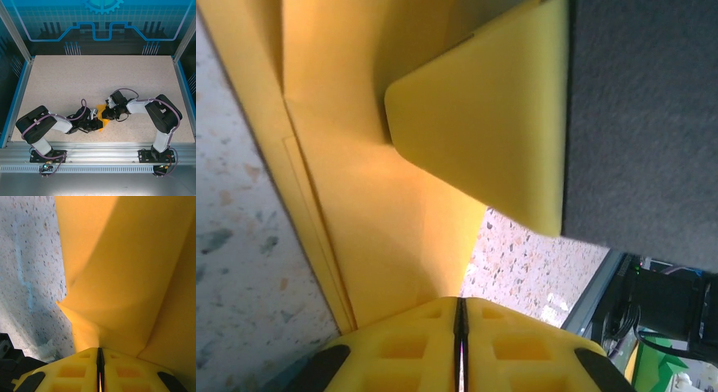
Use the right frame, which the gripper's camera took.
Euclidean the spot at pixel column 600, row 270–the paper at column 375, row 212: 26.3 cm
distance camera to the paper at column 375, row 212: 7.0 cm
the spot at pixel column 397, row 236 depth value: 7.7 cm
